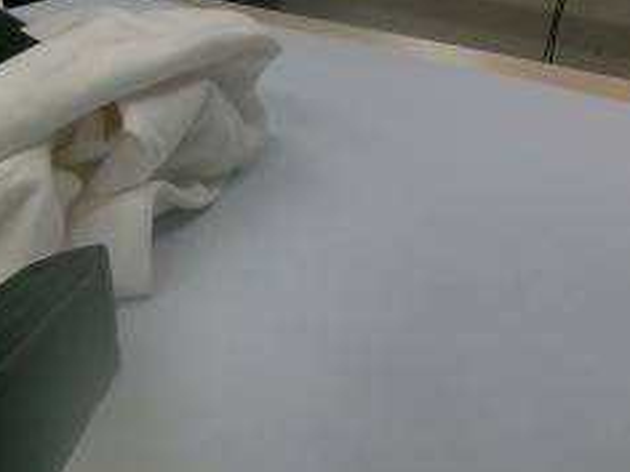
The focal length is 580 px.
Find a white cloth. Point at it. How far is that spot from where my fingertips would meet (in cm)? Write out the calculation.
Where the fingertips would meet: at (383, 259), depth ≈ 11.2 cm
White cloth: at (54, 158), depth ≈ 21.4 cm
Forward = object depth - fingertip depth = 21.4 - 11.2 = 10.2 cm
Right of the fingertips ≈ -11.4 cm
Down from the fingertips ≈ -3.1 cm
Distance = sqrt(forward^2 + right^2 + down^2) = sqrt(10.2^2 + (-11.4)^2 + (-3.1)^2) = 15.6 cm
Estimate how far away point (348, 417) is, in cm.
17.9
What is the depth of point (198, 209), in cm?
27.3
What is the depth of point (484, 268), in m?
0.236
